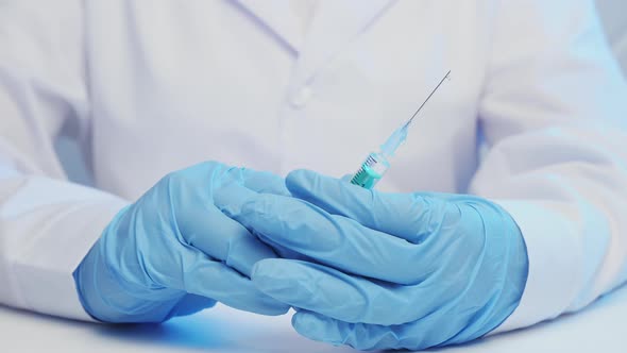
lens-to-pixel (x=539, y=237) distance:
63.4 cm.
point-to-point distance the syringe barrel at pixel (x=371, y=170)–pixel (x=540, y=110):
24.3 cm.
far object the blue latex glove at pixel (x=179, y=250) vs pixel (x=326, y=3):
Pixel (x=326, y=3).
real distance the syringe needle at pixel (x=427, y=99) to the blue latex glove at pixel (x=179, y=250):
16.3 cm.
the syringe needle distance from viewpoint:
64.5 cm.
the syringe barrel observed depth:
61.2 cm.
